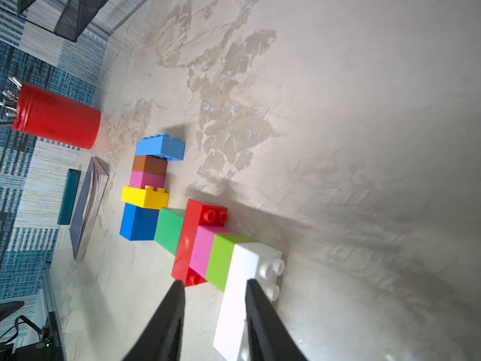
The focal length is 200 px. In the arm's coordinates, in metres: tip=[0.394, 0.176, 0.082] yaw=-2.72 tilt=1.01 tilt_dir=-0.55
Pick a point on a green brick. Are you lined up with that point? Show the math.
Green brick: pixel (171, 217)
Where the gripper would land if it went straight down: (273, 282)
Error right in the picture: about -0.089 m
Error up in the picture: about 0.045 m
Picture right, in the arm's axes = (cos(yaw), sin(yaw)) = (cos(-2.72), sin(-2.72)) = (-0.912, -0.409)
Picture up, in the arm's axes = (-sin(yaw), cos(yaw)) = (0.409, -0.912)
Move = error right * picture right + error up * picture up = -0.089 * (-0.912, -0.409) + 0.045 * (0.409, -0.912) = (0.100, -0.005) m
New position = tip + move = (0.394, 0.176) + (0.100, -0.005) = (0.494, 0.171) m
Length of the move = sqrt(0.100^2 + (-0.005)^2) = 0.100 m
Lined up (within 0.02 m)? 0.100 >= 0.02, so no
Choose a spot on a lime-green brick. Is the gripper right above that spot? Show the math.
Lime-green brick: pixel (225, 241)
Where the gripper would land if it went straight down: (273, 282)
Error right in the picture: about -0.022 m
Error up in the picture: about 0.024 m
Picture right, in the arm's axes = (cos(yaw), sin(yaw)) = (cos(-2.72), sin(-2.72)) = (-0.912, -0.409)
Picture up, in the arm's axes = (-sin(yaw), cos(yaw)) = (0.409, -0.912)
Move = error right * picture right + error up * picture up = -0.022 * (-0.912, -0.409) + 0.024 * (0.409, -0.912) = (0.030, -0.013) m
New position = tip + move = (0.394, 0.176) + (0.030, -0.013) = (0.424, 0.163) m
Length of the move = sqrt(0.030^2 + (-0.013)^2) = 0.033 m
Lined up (within 0.02 m)? 0.033 >= 0.02, so no
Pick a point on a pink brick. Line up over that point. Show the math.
Pink brick: pixel (141, 179)
Where the gripper would land if it went straight down: (273, 282)
Error right in the picture: about -0.152 m
Error up in the picture: about 0.093 m
Picture right, in the arm's axes = (cos(yaw), sin(yaw)) = (cos(-2.72), sin(-2.72)) = (-0.912, -0.409)
Picture up, in the arm's axes = (-sin(yaw), cos(yaw)) = (0.409, -0.912)
Move = error right * picture right + error up * picture up = -0.152 * (-0.912, -0.409) + 0.093 * (0.409, -0.912) = (0.177, -0.023) m
New position = tip + move = (0.394, 0.176) + (0.177, -0.023) = (0.571, 0.153) m
Length of the move = sqrt(0.177^2 + (-0.023)^2) = 0.178 m
Lined up before moving (within 0.02 m)? 0.178 >= 0.02, so no
